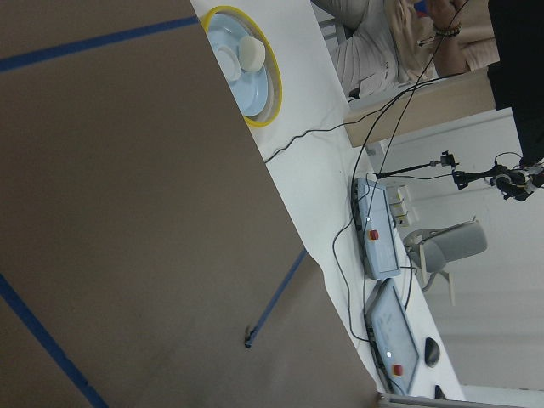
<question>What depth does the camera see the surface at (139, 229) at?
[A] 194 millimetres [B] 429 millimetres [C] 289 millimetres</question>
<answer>B</answer>
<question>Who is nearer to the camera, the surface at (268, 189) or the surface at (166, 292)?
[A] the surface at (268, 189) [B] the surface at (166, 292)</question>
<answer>B</answer>
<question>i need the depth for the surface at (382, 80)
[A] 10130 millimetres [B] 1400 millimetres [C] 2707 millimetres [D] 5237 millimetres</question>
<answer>B</answer>
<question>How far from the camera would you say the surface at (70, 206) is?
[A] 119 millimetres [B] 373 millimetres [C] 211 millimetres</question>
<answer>B</answer>
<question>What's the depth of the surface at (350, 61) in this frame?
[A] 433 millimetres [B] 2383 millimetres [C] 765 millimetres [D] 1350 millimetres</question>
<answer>D</answer>
